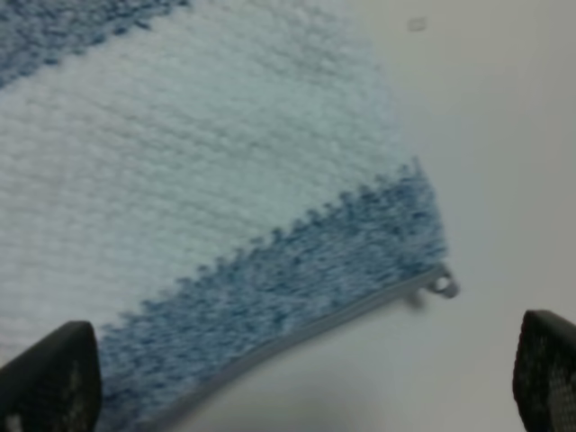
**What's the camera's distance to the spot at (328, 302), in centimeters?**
The spot at (328, 302) sits about 22.7 centimeters away.

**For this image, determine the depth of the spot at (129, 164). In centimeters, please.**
Approximately 19.5 centimeters.

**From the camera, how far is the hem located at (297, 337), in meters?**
0.239 meters, roughly.

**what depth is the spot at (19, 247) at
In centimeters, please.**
It's 19.1 centimeters away.

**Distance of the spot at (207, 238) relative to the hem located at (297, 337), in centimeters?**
About 6.3 centimeters.

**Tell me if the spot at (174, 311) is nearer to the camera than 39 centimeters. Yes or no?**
Yes.

